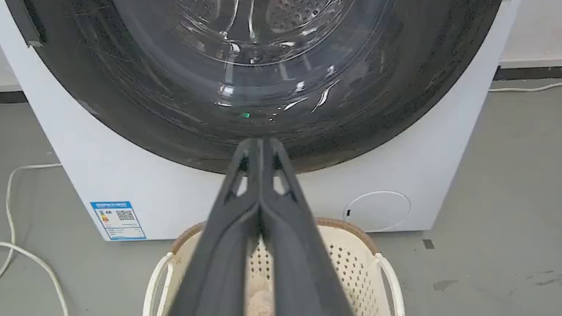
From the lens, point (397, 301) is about 42.2 cm away.
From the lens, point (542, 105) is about 96.5 cm away.
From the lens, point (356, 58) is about 42.0 cm away.
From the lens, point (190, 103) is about 43.6 cm away.
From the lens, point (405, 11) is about 35.0 cm away.
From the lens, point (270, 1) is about 40.3 cm away.
